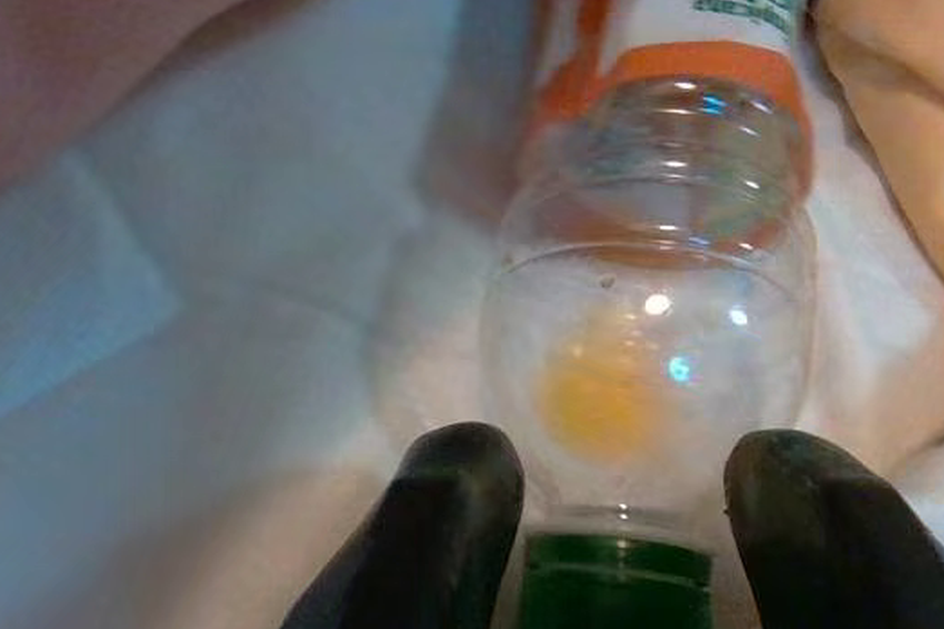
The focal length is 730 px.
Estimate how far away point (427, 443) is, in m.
0.104
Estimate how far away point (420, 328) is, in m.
0.126
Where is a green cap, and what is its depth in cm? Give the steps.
Pixel: (612, 606)
Endpoints: (519, 599), (711, 621)
Span in the image = sqrt((711 - 519)^2 + (621 - 599)^2) = 193 px
Actual span: about 2.9 cm
Distance = focal length * actual span / span in the image = 730 * 2.9 / 193 = 11.0 cm
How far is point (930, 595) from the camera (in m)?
0.064
